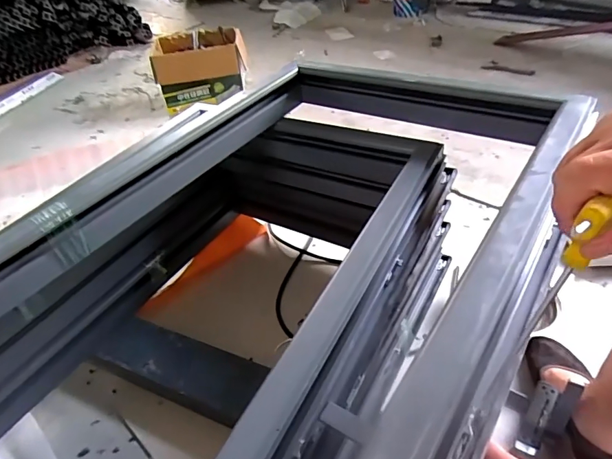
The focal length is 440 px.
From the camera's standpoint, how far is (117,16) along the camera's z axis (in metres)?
2.377

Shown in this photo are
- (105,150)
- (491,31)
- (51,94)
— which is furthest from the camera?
(491,31)

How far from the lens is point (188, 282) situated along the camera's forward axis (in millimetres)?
987

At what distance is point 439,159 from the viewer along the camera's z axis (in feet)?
2.434

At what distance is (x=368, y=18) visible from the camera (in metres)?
2.615

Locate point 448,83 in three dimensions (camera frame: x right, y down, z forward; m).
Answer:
(0.226, -0.232, 0.690)

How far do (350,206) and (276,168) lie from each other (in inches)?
6.95

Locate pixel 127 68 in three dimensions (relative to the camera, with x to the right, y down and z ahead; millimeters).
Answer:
(-900, -813, 2193)

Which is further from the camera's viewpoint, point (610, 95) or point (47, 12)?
point (47, 12)

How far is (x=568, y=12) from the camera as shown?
90.16 inches

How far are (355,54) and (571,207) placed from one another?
2.127 meters

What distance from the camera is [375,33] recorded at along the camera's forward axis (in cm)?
235.1

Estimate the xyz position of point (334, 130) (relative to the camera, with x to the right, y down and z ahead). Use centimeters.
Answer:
(5.2, -18.0, 78.8)

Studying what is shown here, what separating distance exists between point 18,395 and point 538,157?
2.786ft

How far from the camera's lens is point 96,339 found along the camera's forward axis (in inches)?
31.78

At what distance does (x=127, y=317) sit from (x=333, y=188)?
481mm

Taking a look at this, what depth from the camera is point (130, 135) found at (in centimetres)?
159.7

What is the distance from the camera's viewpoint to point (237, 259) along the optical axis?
106.7cm

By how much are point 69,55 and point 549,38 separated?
2.409 m

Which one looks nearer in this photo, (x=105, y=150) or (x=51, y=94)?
(x=105, y=150)

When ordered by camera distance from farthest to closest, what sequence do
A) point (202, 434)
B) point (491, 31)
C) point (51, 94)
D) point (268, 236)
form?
1. point (491, 31)
2. point (51, 94)
3. point (268, 236)
4. point (202, 434)

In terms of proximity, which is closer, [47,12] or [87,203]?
[87,203]

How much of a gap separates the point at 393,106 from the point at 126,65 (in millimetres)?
1920
